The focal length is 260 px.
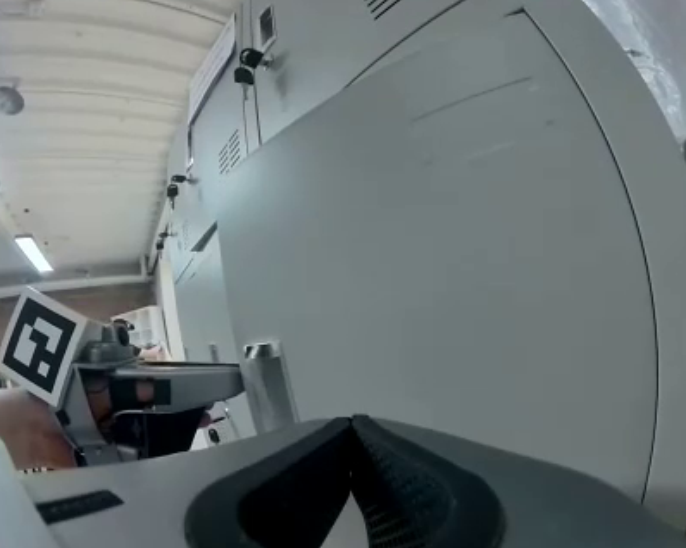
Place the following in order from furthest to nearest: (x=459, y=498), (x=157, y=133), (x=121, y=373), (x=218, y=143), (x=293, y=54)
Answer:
(x=157, y=133) > (x=218, y=143) > (x=293, y=54) > (x=121, y=373) > (x=459, y=498)

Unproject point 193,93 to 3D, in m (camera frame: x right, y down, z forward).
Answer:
(-0.332, -0.404, 0.478)

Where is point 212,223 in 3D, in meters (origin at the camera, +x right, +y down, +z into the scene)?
(-0.202, -0.080, 0.381)

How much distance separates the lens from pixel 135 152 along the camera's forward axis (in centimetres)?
176.3

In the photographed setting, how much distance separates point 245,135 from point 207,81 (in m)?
0.27

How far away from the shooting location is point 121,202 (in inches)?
89.46

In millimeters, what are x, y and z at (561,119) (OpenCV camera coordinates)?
(92, -68, 83)

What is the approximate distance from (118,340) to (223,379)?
0.10 meters

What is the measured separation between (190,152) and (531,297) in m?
0.60

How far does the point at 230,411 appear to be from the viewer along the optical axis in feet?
1.30

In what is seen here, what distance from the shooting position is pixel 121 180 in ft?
6.52

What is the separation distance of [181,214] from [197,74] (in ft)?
1.08

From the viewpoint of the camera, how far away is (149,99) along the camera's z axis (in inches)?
53.34

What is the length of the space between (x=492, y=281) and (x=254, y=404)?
189 millimetres

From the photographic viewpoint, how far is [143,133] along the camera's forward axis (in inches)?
63.59

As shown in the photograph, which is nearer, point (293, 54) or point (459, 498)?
point (459, 498)

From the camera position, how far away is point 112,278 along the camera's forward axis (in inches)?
126.86

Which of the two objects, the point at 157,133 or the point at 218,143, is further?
the point at 157,133

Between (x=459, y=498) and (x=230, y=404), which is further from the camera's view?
(x=230, y=404)

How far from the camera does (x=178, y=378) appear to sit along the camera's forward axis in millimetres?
161

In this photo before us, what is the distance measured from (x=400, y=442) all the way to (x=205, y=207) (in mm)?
445

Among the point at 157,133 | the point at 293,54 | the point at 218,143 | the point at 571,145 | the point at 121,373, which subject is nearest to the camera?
the point at 571,145

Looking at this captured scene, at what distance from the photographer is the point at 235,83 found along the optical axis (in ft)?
1.09
